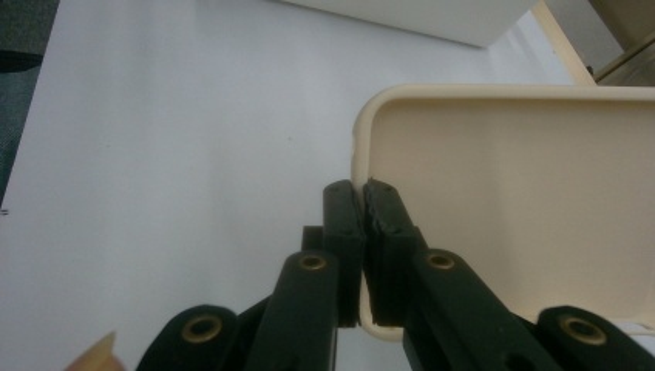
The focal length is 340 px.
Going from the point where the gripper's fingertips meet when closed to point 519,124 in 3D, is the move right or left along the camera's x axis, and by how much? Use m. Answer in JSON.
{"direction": "right", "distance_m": 0.046}

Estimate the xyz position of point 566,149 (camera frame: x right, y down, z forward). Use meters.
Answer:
(0.070, -0.011, 0.097)

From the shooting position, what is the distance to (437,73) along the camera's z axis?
1.017 ft

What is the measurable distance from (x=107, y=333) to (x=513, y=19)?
38.8cm

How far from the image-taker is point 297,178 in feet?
0.702

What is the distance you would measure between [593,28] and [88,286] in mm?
2411

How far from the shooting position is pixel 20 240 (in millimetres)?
153

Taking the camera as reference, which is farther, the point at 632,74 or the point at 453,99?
the point at 632,74

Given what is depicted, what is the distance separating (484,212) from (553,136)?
0.095 feet

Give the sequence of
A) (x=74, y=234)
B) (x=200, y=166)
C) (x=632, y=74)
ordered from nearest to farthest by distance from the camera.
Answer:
1. (x=74, y=234)
2. (x=200, y=166)
3. (x=632, y=74)

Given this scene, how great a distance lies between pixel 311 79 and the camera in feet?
0.836

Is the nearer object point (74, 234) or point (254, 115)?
point (74, 234)

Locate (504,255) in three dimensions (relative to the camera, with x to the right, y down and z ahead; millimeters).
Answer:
(55, 21, 102)

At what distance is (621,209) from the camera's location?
3.93 inches

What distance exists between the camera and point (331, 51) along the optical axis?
27.5 cm

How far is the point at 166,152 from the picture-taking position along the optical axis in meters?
0.194

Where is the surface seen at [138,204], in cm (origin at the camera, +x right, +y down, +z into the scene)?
(-9.9, 1.0, 17.6)

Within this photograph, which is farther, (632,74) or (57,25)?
(632,74)

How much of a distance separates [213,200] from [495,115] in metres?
0.150

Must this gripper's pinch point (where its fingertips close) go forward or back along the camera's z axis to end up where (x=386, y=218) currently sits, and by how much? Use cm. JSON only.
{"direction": "back", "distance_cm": 4.1}

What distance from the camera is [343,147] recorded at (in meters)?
0.237

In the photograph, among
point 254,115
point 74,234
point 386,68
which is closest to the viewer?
point 74,234

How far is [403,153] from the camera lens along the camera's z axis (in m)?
0.098

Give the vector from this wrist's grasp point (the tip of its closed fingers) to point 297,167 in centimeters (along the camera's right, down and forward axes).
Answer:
(-2.8, -2.0, 10.5)

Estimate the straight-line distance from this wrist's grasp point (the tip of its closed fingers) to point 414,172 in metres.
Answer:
0.025

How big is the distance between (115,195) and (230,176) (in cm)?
6.0

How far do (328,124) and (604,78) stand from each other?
1.789 metres
